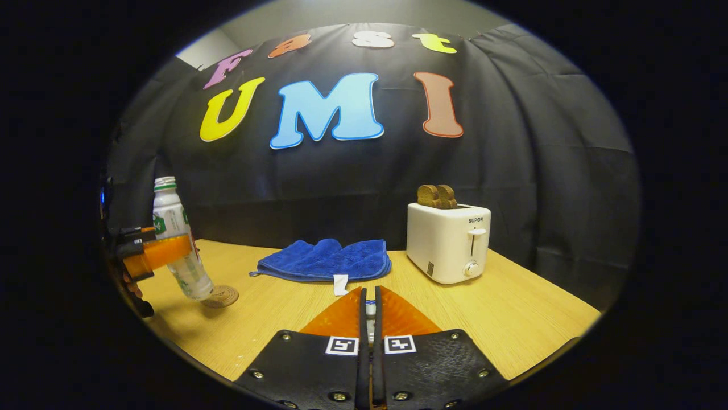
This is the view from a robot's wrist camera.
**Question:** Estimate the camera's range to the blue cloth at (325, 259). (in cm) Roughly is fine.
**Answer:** 37 cm

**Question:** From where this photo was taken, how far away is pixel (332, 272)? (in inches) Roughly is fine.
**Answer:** 13 in

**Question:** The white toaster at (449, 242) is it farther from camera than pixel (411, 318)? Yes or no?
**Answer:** yes

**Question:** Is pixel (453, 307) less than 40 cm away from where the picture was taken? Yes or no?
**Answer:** yes

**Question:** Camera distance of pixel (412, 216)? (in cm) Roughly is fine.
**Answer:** 43 cm

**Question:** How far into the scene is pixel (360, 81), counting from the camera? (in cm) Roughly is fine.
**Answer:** 47 cm

